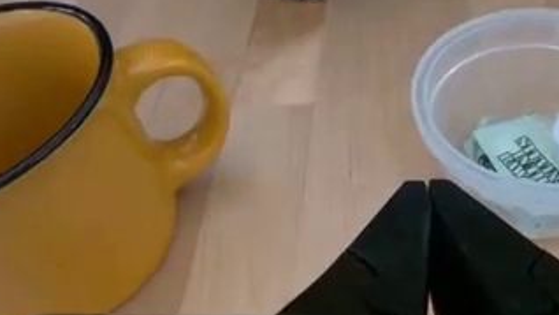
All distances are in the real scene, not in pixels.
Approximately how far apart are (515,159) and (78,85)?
0.638 feet

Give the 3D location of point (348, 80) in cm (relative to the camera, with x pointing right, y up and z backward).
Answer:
(4.0, 4.4, -32.3)

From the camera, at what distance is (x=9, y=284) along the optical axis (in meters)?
0.223

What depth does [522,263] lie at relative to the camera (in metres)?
0.069

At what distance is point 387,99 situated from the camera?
0.307 metres

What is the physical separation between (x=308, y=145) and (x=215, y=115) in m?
0.055

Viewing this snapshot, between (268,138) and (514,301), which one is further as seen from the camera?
(268,138)

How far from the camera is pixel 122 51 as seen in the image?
0.779ft

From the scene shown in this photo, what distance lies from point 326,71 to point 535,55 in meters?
0.123

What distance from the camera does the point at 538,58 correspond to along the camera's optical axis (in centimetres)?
25.3

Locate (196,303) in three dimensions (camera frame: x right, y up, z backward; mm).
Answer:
(-34, -61, -253)

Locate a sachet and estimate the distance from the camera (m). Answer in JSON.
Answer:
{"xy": [522, 150], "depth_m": 0.251}

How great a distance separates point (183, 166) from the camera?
0.892 ft

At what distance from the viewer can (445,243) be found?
0.275ft

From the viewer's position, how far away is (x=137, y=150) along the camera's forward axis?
24.2 centimetres

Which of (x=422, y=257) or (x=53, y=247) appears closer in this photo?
(x=422, y=257)

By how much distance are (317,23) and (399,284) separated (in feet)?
1.034

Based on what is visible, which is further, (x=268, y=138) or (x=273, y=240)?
(x=268, y=138)
